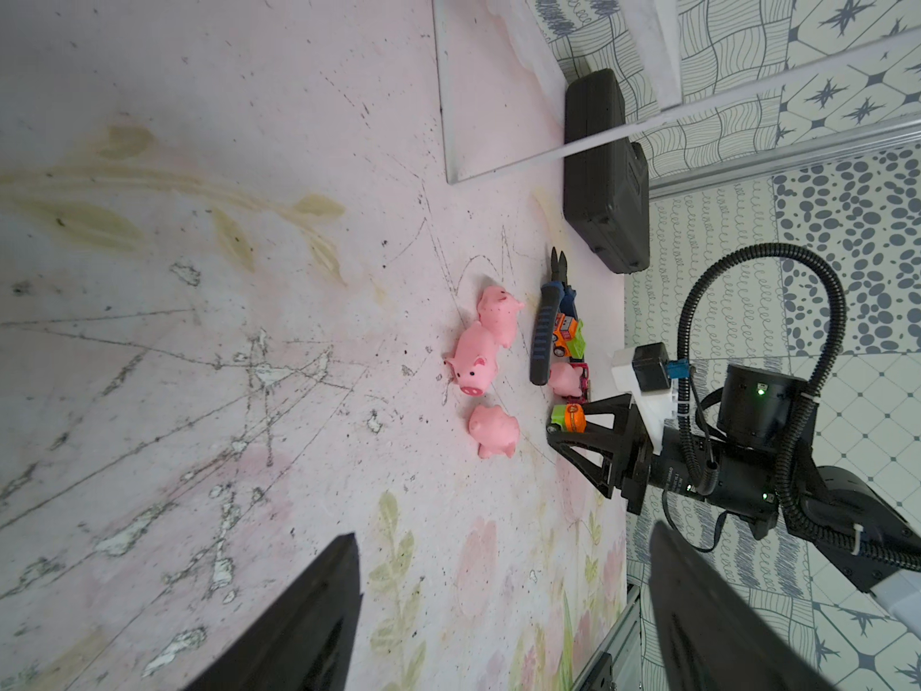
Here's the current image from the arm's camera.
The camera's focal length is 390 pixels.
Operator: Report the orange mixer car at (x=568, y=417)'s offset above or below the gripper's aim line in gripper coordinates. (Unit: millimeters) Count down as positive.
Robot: 168
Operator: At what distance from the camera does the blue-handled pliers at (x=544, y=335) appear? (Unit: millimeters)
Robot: 394
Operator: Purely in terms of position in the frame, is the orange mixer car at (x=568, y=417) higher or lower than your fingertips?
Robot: higher
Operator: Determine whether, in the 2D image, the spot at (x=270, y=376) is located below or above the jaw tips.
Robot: above
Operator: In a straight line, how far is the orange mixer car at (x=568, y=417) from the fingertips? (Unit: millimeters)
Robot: 323
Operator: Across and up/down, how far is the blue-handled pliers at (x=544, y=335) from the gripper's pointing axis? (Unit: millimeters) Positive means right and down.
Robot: [39, 90]
